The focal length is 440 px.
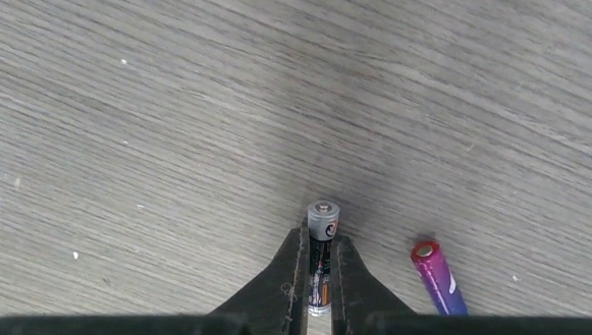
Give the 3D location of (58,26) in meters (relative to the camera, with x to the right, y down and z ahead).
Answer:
(-0.069, -0.041, 0.136)

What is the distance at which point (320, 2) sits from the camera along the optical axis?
0.123 m

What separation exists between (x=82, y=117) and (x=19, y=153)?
0.093 feet

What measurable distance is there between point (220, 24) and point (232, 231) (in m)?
0.069

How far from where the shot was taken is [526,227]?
0.141m

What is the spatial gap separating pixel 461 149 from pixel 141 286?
0.128 meters

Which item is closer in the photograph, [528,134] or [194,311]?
[528,134]

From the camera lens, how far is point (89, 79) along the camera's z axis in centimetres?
14.1

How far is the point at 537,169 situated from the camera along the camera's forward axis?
133mm

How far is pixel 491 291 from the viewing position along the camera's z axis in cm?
15.2

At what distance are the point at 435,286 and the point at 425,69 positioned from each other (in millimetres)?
71

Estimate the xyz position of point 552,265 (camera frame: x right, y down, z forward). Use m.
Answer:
(0.090, 0.034, 0.145)

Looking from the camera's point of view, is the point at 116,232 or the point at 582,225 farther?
the point at 116,232

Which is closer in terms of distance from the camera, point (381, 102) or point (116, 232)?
point (381, 102)

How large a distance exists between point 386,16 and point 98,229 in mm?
123

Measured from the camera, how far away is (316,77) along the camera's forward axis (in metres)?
0.131

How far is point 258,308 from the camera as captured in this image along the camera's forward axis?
0.273ft

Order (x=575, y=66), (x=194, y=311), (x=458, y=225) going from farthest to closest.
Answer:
1. (x=194, y=311)
2. (x=458, y=225)
3. (x=575, y=66)

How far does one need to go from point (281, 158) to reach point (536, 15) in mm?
84

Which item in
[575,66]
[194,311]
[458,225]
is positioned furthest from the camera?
[194,311]

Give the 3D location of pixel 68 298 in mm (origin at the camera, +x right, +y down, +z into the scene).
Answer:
(-90, 53, 179)

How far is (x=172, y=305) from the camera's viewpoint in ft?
0.570

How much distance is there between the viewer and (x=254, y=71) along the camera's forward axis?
0.437ft
